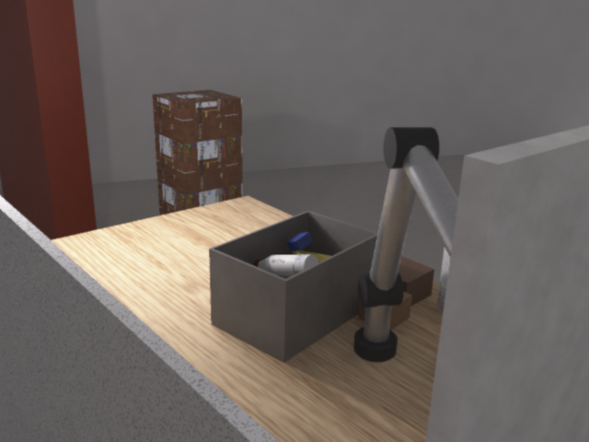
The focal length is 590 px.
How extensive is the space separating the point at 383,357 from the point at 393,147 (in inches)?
16.65

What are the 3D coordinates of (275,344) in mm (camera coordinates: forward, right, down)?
(1092, -35, 230)

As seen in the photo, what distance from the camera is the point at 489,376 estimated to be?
0.349 metres

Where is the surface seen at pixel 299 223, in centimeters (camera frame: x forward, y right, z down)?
(134.0, 1.2, 0.5)

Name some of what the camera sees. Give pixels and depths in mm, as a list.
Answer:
- bottle [286,264]: 1155 mm
- block [299,241]: 1247 mm

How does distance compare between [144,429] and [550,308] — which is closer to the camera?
[550,308]

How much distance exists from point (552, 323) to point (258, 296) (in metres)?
0.740

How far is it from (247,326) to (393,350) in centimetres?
28.3

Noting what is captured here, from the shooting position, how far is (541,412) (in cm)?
43.2

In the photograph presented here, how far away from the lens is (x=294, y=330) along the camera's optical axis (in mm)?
1086

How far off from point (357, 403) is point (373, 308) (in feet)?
0.581

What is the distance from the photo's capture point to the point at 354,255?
3.883ft

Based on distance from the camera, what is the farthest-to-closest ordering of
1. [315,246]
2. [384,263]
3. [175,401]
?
[315,246] → [384,263] → [175,401]

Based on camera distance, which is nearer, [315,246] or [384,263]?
[384,263]

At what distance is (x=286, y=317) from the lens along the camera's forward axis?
1.058 m

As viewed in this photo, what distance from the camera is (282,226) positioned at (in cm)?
129.4

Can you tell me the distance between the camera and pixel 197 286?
53.62 inches

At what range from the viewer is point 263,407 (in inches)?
38.32
